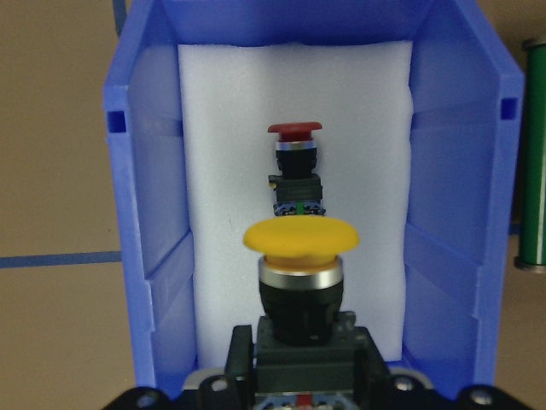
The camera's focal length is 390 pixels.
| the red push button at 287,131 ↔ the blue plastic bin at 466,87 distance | 11.7 cm. |
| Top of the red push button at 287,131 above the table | 4.8 cm. |
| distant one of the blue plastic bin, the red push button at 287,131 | The red push button. |
